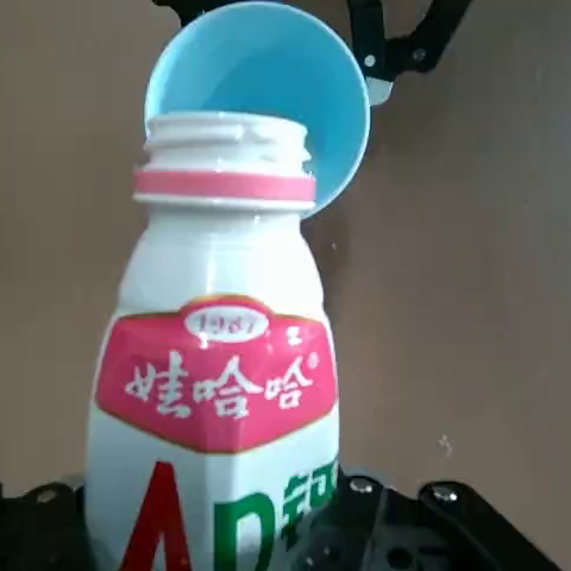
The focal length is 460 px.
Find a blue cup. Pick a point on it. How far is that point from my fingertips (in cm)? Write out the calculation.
Where the fingertips would meet: pixel (241, 441), depth ≈ 15.6 cm
Blue cup: pixel (262, 58), depth ≈ 17.4 cm
Forward = object depth - fingertip depth = 17.4 - 15.6 = 1.8 cm
Right of the fingertips ≈ 0.7 cm
Down from the fingertips ≈ -13.9 cm
Distance = √(forward² + right² + down²) = √(1.8² + 0.7² + (-13.9)²) = 14.0 cm
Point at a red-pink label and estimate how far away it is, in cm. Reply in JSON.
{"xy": [220, 375], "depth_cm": 8.5}
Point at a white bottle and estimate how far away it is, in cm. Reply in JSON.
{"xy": [212, 446], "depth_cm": 8.4}
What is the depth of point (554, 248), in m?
0.241
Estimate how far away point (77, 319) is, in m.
0.241
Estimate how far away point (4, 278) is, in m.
0.240
